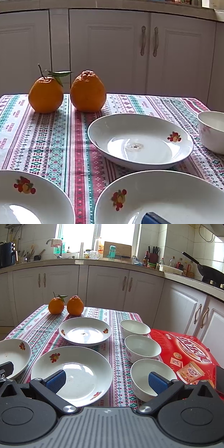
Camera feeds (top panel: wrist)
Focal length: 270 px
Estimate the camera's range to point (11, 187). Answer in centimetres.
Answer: around 31.7 cm
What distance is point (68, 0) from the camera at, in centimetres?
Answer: around 109.8 cm
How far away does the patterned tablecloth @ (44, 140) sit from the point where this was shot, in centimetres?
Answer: around 47.6 cm
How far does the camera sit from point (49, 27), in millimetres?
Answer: around 1154 mm
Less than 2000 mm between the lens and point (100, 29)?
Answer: yes
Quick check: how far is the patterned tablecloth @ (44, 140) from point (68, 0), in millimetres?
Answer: around 832 mm
